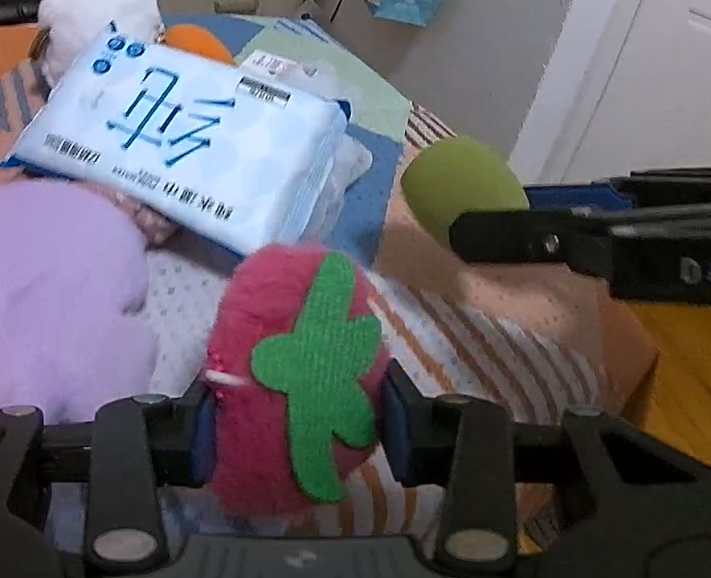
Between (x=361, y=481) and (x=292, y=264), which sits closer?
(x=292, y=264)

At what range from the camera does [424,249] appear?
0.28m

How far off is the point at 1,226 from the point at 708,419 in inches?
53.98

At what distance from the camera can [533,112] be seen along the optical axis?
2.646 ft

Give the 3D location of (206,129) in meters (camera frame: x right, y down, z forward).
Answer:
(-0.057, -0.061, 0.220)

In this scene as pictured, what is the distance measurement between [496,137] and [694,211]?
0.76 m

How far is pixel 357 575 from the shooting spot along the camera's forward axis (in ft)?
0.19

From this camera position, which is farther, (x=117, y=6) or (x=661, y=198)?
(x=117, y=6)

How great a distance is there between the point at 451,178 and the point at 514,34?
675 mm

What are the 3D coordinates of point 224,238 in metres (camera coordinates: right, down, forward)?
(-0.047, -0.018, 0.211)

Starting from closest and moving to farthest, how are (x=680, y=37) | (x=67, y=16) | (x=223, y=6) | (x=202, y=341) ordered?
(x=202, y=341), (x=67, y=16), (x=680, y=37), (x=223, y=6)

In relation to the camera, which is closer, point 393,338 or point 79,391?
point 79,391

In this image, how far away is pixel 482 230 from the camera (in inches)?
7.41

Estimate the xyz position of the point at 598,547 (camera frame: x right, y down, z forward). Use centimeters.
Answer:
(2.8, 3.0, 6.0)

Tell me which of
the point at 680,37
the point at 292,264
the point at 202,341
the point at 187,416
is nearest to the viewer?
the point at 187,416

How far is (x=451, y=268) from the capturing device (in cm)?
27.4

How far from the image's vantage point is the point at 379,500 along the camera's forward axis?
0.18m

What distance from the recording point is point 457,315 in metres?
0.25

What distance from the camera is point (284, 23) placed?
0.46m

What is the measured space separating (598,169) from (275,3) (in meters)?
0.74

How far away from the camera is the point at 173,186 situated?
21.0 cm

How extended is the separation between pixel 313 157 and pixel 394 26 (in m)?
0.88

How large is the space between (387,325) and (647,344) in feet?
0.48
